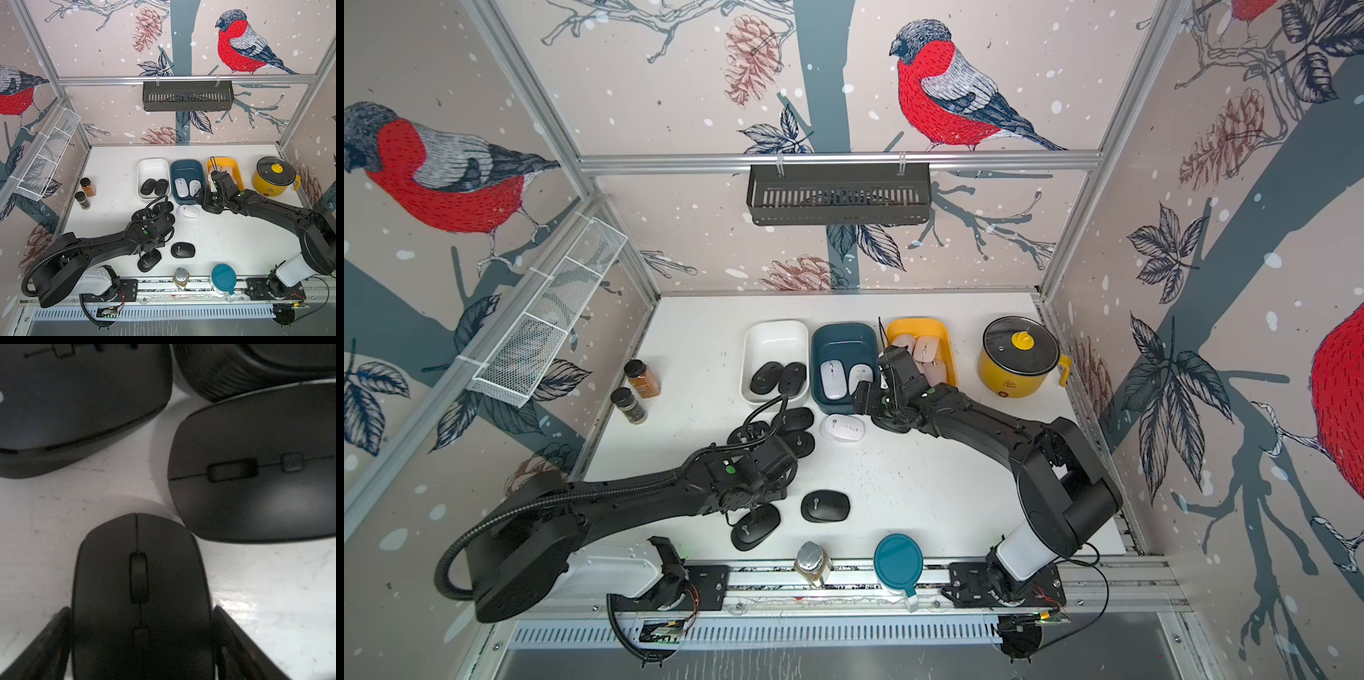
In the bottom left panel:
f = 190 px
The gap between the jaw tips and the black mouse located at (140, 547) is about 39 mm.
